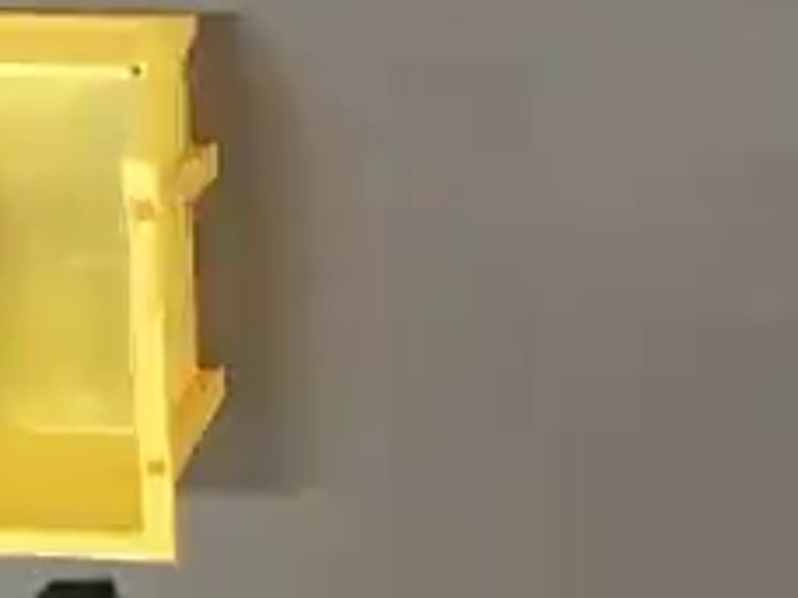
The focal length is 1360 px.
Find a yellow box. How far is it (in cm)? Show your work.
Position in the image: (1, 169)
Edges: (10, 15), (10, 554)
Apparent size = 554 − 15 = 539 px
Actual size ≈ 18.5 cm
Depth = focal length × actual size / apparent size = 1360 × 18.5 / 539 = 46.7 cm
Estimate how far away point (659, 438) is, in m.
0.53
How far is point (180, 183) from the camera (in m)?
0.46
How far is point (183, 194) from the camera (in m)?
0.47
